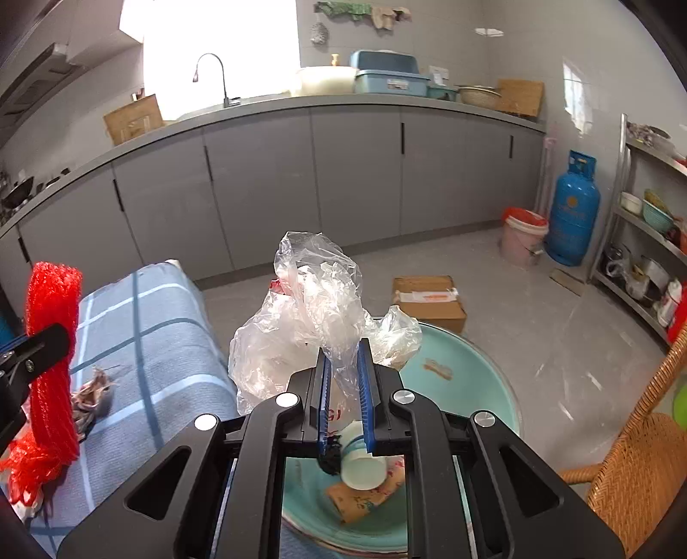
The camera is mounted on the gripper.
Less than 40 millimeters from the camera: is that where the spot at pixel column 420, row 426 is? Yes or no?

no

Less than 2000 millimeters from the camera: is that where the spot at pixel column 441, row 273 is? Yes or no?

yes

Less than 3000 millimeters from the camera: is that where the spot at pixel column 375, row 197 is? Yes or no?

yes

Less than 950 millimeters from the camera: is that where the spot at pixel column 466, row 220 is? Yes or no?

no

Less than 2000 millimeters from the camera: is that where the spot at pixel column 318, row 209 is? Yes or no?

yes

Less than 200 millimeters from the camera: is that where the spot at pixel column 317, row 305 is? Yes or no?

yes

